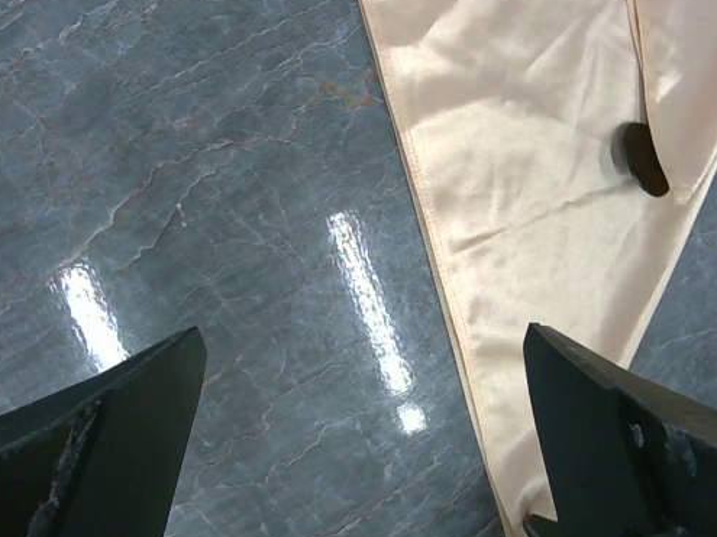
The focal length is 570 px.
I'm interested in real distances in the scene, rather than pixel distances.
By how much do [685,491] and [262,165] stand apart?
0.858 feet

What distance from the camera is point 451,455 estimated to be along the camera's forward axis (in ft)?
1.162

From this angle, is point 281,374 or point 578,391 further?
point 281,374

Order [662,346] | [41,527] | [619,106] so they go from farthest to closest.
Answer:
[662,346]
[619,106]
[41,527]

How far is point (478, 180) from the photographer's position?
341 millimetres

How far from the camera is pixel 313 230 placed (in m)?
0.314

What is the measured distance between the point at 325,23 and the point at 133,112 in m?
0.111

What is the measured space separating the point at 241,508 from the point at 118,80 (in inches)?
9.23

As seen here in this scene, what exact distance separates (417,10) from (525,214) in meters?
0.137

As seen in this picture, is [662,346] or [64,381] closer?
[64,381]

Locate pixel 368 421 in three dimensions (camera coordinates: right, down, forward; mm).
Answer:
(6, 91, 334)

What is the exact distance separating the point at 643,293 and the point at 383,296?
0.194m

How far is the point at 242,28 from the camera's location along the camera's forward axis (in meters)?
0.293

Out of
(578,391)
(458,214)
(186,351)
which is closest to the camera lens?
(578,391)

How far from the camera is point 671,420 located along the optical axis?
83 millimetres

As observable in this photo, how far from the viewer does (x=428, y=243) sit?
0.335m

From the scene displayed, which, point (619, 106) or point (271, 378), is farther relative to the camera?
point (619, 106)

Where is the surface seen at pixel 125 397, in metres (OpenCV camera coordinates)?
(-0.041, 0.023, 0.101)

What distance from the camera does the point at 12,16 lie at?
0.261 metres

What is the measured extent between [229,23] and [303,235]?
0.377 ft

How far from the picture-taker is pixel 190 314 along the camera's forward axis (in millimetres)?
297

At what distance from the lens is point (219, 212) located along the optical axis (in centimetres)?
29.7

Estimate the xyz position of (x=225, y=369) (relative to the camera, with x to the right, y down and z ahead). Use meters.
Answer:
(-0.071, 0.054, 0.306)
